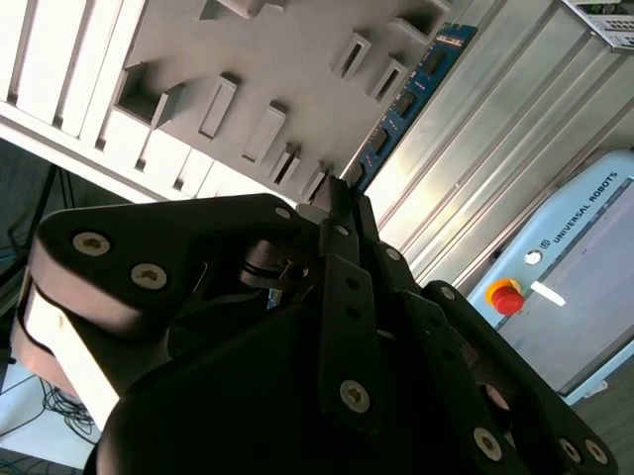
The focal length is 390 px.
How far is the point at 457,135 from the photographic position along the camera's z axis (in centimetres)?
36.4

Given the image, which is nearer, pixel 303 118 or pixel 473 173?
pixel 303 118

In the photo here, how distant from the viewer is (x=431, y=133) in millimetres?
362

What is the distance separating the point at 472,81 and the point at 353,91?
0.342 feet

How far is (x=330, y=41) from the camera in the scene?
0.318 m

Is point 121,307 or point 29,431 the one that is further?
point 29,431

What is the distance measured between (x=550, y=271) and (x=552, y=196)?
86 mm

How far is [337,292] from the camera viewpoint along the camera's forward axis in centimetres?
9.2

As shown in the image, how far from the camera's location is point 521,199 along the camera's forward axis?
1.303 ft

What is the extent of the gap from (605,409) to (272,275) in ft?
8.265

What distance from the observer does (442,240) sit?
1.382 feet

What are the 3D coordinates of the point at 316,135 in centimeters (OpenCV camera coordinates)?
(0.1, -9.0, 35.8)

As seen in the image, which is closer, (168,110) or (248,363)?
(248,363)

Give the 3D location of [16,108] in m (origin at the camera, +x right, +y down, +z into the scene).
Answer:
(-0.272, -0.115, 0.352)

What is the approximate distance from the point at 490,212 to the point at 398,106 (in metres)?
0.288

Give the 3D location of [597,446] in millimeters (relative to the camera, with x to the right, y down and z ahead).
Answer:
(65, 49, 90)

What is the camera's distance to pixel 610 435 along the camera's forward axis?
2.070 metres

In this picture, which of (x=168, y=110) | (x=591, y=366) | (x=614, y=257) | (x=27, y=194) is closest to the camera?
(x=168, y=110)

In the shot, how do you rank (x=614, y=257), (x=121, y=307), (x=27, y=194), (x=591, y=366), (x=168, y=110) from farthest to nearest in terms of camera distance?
(x=27, y=194), (x=591, y=366), (x=614, y=257), (x=168, y=110), (x=121, y=307)

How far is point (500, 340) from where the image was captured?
0.113 meters

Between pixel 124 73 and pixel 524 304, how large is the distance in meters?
0.442

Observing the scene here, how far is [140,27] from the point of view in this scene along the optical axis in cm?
31.7

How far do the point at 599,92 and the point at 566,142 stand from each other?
0.048 metres
